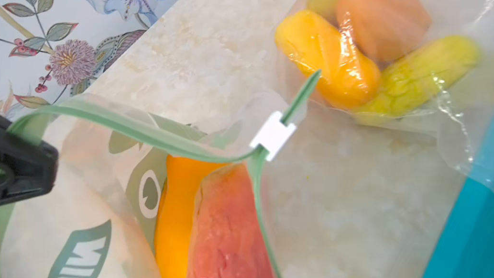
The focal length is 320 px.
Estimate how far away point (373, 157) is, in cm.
34.4
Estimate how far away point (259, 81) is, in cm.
45.4
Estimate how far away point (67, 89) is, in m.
0.632
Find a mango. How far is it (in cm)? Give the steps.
Position in the image: (312, 42)
Endpoints: (288, 16), (368, 101)
Apparent size = √((368 - 288)² + (101 - 16)²) = 117 px
Actual size ≈ 11.0 cm
Depth = focal length · actual size / apparent size = 320 · 11.0 / 117 = 30.1 cm
